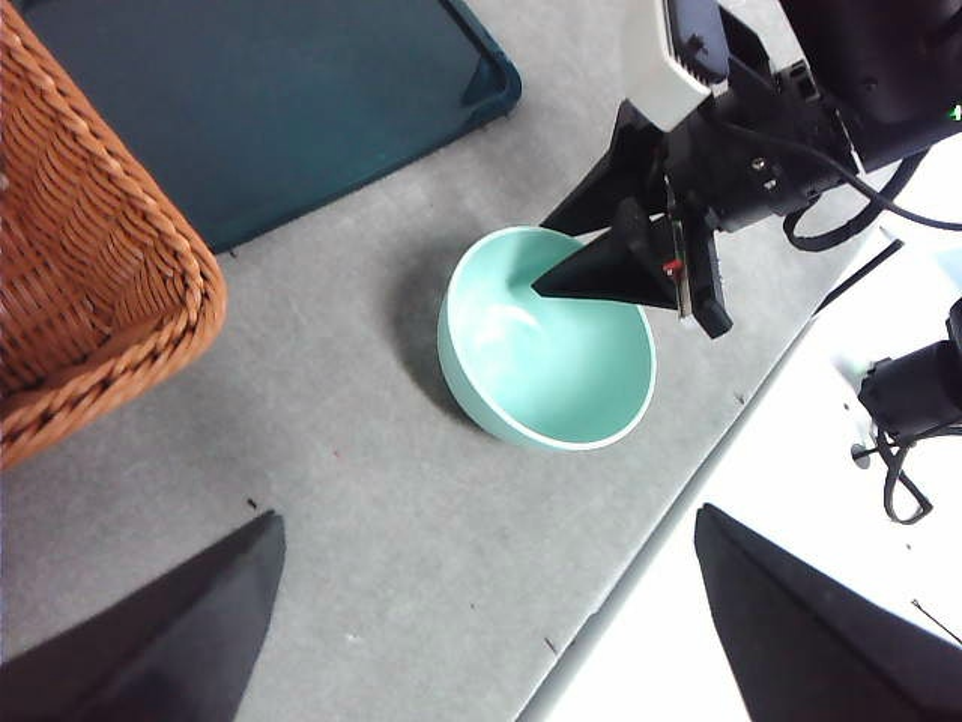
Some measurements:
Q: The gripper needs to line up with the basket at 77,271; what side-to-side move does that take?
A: left by 17.3 cm
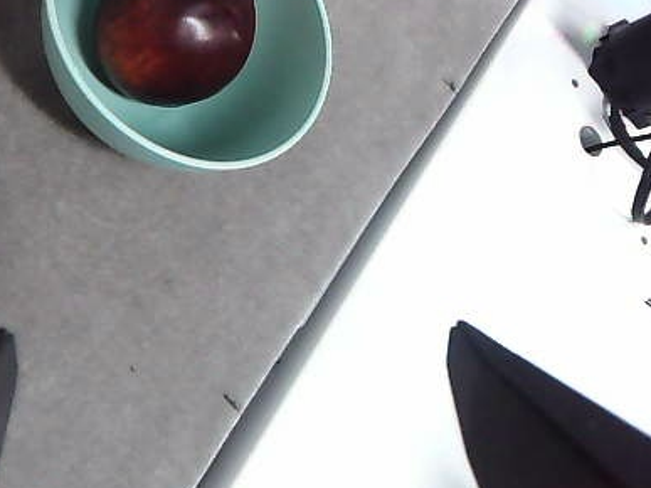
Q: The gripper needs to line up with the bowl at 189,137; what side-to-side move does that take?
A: left by 2.1 cm
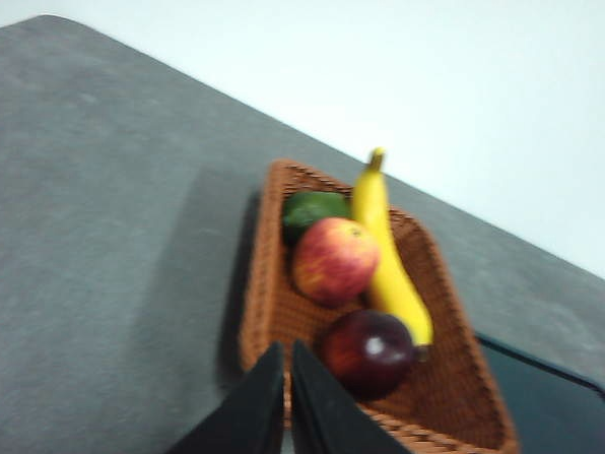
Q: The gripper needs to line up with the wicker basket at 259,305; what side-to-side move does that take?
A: left by 1.9 cm
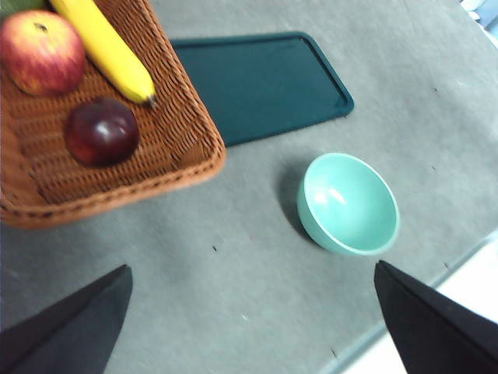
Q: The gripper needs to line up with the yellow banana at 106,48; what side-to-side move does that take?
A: left by 15.1 cm
